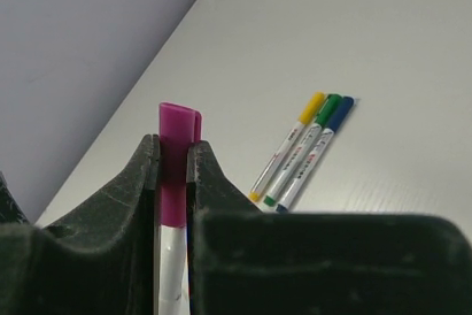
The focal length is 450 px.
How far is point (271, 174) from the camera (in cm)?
47.8
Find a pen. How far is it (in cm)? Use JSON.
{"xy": [337, 118], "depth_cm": 46.5}
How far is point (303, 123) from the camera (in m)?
0.492
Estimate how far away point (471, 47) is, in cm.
42.1
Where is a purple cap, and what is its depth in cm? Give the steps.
Position in the image: (179, 120)
Endpoints: (180, 106), (180, 227)
Apparent span = 227 - 106 = 121 px
Actual span ≈ 4.0 cm
Distance = focal length · actual span / apparent span = 450 · 4.0 / 121 = 14.9 cm
